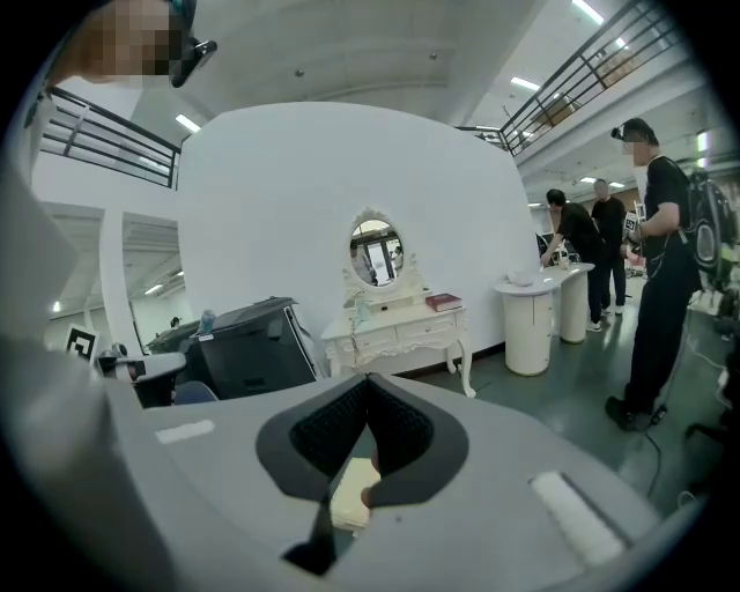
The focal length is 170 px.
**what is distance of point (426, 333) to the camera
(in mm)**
1071 mm

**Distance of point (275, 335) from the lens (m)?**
0.846 m

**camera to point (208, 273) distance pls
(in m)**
1.433 m

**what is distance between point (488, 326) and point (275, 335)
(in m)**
1.750 m

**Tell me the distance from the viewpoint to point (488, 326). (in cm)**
147.2 cm

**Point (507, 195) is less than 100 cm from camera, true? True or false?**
false

